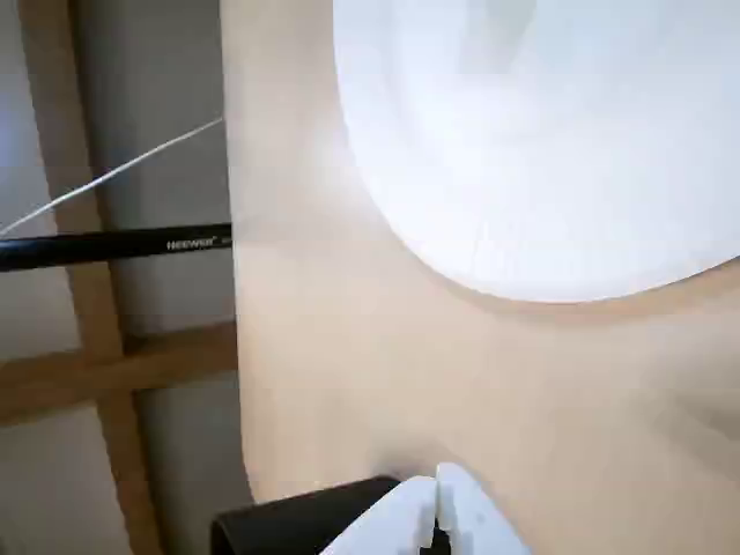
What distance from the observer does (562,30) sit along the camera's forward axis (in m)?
0.106

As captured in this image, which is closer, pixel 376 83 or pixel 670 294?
pixel 670 294

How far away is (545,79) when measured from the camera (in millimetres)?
113

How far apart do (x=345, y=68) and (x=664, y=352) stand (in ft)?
0.558

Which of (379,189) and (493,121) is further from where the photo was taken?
(379,189)

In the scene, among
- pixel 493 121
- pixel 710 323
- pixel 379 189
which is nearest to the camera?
pixel 710 323

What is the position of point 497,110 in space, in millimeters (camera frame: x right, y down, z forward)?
(50, -61, 127)

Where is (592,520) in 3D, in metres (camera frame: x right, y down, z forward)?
(0.080, 0.068, 0.126)

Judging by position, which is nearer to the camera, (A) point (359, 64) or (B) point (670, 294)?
(B) point (670, 294)

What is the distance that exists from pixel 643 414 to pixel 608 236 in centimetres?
5.0

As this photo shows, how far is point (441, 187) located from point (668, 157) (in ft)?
0.232

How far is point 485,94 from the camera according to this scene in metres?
0.130

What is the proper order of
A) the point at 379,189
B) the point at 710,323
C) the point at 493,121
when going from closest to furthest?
the point at 710,323, the point at 493,121, the point at 379,189

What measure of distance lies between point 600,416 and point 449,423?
6.3 cm

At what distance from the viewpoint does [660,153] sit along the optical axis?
9.2 centimetres

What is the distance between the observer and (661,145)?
0.300 ft

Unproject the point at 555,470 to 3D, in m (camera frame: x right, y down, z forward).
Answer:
(0.072, 0.055, 0.133)

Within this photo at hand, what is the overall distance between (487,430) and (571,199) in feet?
0.292

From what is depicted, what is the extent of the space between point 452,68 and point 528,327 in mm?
93

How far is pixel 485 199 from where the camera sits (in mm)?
134

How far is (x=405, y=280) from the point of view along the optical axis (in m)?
0.181

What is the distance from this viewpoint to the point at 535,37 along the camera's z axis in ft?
0.370

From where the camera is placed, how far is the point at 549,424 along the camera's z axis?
0.132 meters
